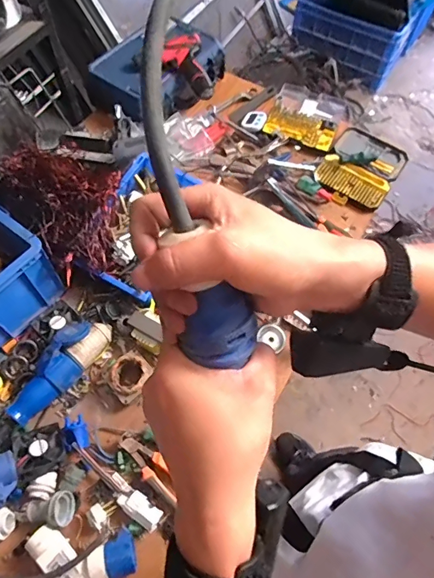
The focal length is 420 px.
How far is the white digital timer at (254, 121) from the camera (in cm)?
116.1
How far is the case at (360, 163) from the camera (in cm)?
110.4
